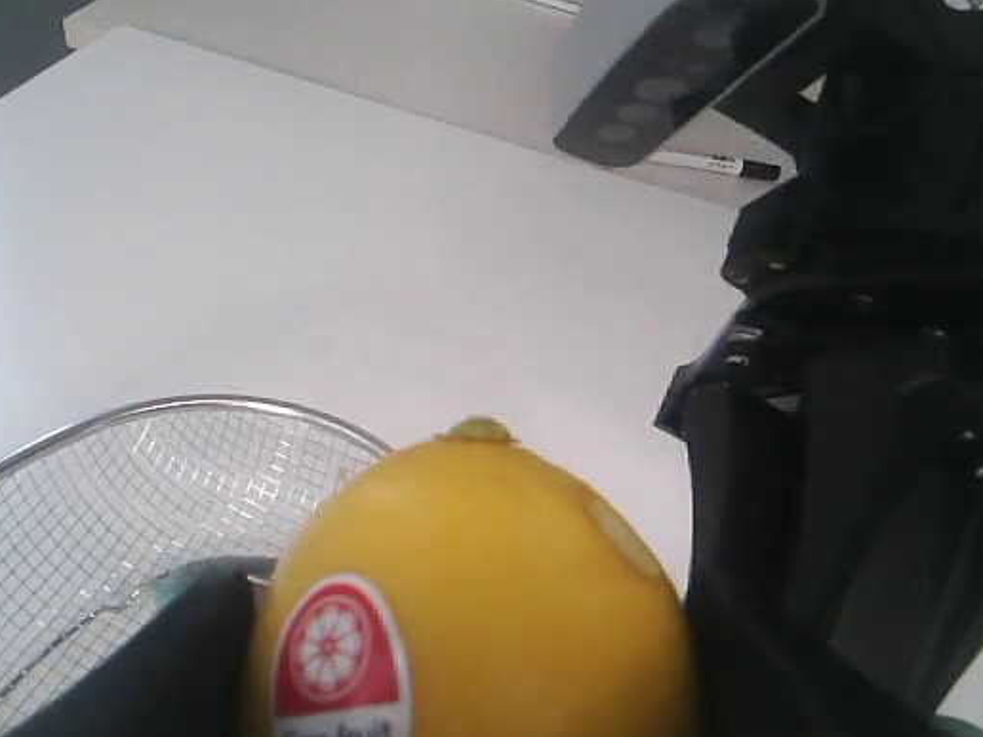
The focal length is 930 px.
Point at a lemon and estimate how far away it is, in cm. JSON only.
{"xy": [501, 673], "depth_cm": 9.4}
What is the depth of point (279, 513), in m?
0.42
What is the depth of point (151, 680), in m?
0.09
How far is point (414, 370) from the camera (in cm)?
55.0
